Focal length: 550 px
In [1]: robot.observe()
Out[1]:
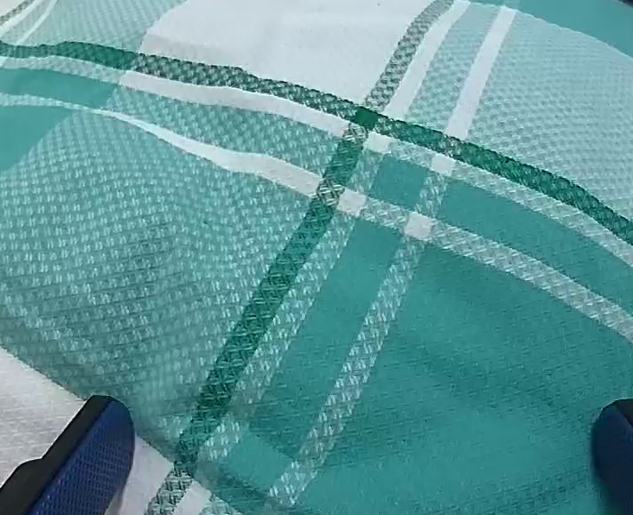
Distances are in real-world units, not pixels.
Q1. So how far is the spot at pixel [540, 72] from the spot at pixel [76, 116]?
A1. 13.4 cm

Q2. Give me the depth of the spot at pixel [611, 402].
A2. 9.3 cm

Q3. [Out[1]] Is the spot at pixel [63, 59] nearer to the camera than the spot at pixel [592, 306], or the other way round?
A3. The spot at pixel [592, 306]

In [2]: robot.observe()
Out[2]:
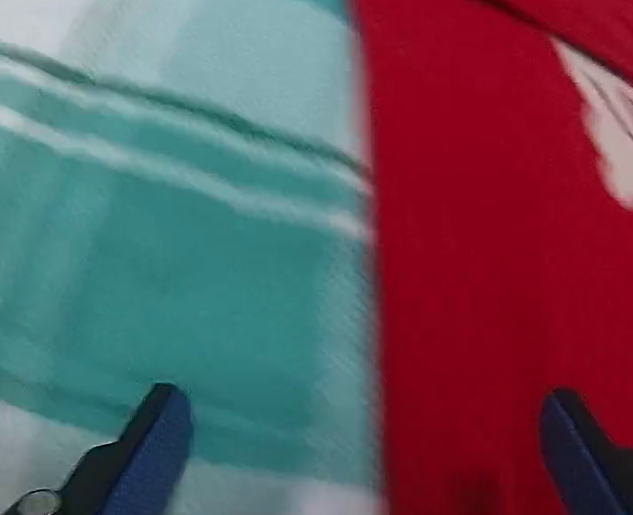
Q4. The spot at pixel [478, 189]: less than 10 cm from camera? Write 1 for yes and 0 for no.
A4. 0

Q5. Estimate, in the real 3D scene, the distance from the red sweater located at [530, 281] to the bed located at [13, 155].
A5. 16.4 cm

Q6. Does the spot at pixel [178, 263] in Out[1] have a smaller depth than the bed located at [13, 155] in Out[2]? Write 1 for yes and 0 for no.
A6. 1

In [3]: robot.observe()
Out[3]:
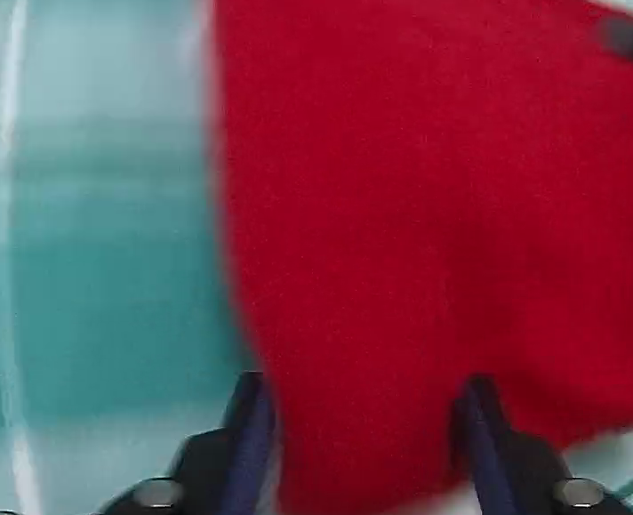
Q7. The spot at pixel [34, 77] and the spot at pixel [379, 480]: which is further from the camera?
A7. The spot at pixel [34, 77]

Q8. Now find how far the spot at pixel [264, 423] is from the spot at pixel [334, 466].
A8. 3.5 cm

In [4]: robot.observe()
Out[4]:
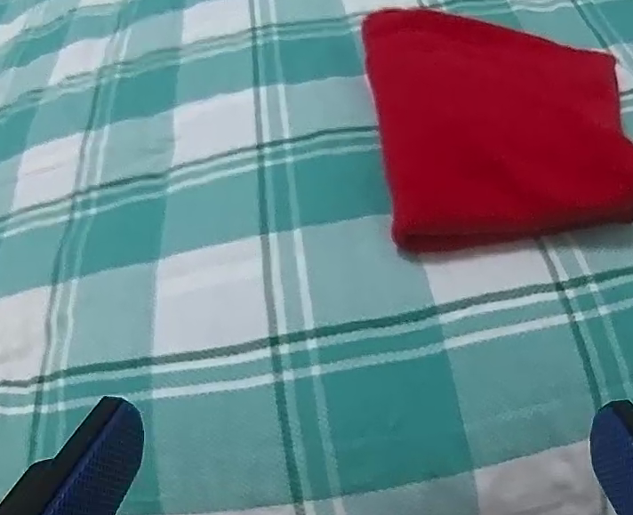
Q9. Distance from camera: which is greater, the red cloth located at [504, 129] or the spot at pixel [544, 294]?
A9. The red cloth located at [504, 129]

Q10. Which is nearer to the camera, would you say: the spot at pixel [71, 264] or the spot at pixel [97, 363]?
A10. The spot at pixel [97, 363]

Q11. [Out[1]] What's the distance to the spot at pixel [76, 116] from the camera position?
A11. 14.0 cm

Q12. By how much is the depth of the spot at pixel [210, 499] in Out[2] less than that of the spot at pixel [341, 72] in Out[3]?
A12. 6.4 cm

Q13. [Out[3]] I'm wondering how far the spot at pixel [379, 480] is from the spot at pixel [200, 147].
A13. 12.7 cm

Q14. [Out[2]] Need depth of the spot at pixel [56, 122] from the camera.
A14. 14.3 cm

